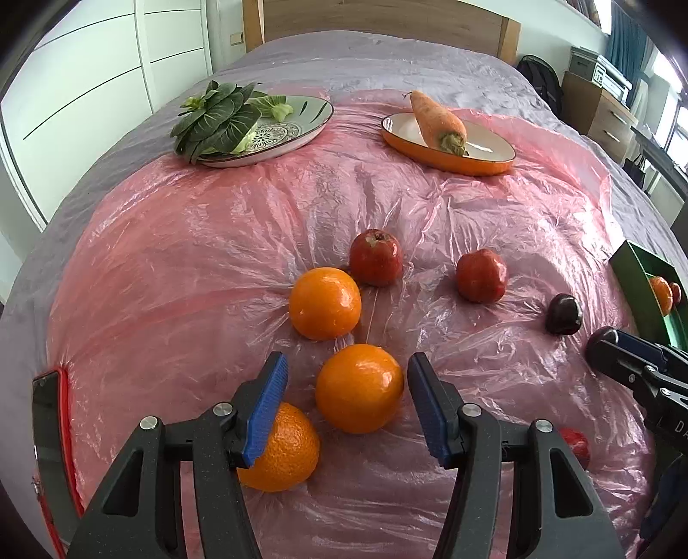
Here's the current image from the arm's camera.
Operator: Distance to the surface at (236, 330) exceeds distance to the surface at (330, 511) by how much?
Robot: Roughly 1.7 in farther from the camera.
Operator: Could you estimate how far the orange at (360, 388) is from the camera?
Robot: Somewhere near 3.9 in.
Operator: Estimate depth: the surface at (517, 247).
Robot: Approximately 6.4 in.
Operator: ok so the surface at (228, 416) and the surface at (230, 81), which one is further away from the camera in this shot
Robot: the surface at (230, 81)
